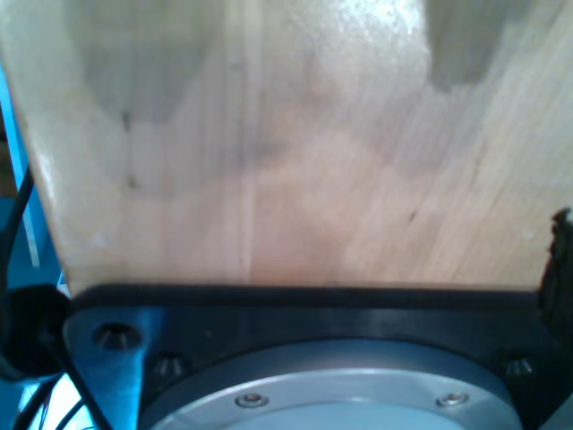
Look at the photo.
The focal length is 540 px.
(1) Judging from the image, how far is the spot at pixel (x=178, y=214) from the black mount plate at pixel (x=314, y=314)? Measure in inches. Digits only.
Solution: 1.7
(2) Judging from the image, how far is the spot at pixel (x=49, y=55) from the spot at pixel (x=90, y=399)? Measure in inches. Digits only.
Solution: 3.5
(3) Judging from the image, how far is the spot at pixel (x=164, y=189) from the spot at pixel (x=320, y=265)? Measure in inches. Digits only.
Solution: 1.7
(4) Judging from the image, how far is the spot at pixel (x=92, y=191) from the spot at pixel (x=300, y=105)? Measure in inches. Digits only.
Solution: 1.8
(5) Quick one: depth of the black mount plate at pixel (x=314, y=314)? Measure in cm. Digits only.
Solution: 13.6
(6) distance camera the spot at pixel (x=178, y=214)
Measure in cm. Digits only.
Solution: 11.7
